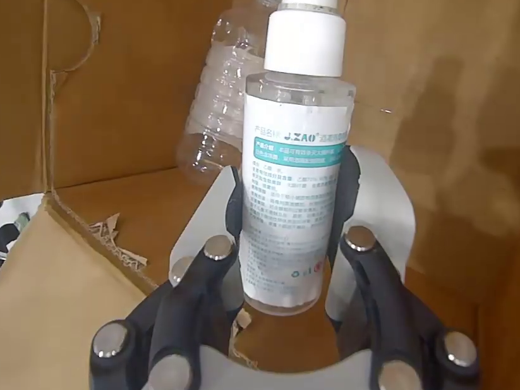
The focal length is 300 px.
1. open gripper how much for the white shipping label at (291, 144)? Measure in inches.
1.3
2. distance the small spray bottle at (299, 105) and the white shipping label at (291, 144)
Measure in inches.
0.5
